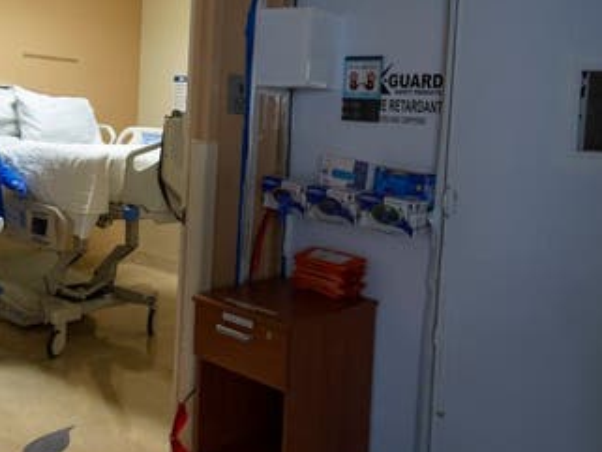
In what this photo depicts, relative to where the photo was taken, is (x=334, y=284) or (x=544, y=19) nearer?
(x=544, y=19)

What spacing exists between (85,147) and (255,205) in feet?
4.76

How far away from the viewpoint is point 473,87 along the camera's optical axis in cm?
236

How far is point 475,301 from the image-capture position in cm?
242

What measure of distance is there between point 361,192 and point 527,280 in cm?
68

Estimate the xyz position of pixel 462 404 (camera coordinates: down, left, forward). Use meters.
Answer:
(0.63, -0.57, 2.48)

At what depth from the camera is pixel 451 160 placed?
2448 millimetres

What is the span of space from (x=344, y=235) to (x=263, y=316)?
58cm

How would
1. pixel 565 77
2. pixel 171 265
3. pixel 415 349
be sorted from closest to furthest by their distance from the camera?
pixel 565 77 → pixel 415 349 → pixel 171 265

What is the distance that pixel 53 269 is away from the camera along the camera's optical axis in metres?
4.42

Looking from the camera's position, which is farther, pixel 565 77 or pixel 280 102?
pixel 280 102

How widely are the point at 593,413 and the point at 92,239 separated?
4.83m

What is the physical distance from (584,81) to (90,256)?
4.84 m

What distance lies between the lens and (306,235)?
9.77 feet

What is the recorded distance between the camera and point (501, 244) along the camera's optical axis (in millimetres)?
2343

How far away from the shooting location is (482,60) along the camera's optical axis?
233 centimetres

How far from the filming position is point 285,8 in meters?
2.73

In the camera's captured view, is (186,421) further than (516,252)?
Yes

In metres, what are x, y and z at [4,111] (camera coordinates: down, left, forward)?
(-0.79, 2.03, 4.83)

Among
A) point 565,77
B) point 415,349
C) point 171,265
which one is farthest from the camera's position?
point 171,265

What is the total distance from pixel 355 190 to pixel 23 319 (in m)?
2.76

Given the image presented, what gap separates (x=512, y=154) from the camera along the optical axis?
2.29 m

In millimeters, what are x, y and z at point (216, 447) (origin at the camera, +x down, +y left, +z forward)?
(867, 328, 2814)
